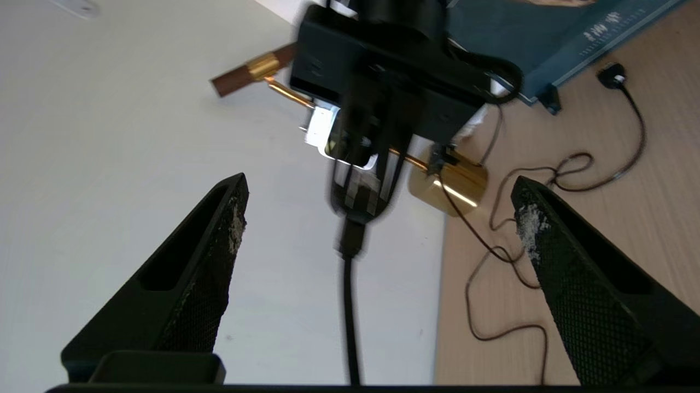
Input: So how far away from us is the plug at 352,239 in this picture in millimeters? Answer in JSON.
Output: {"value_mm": 153}
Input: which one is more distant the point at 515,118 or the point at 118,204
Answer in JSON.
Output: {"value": "point at 515,118"}
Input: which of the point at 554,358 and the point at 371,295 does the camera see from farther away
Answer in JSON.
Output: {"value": "point at 371,295"}
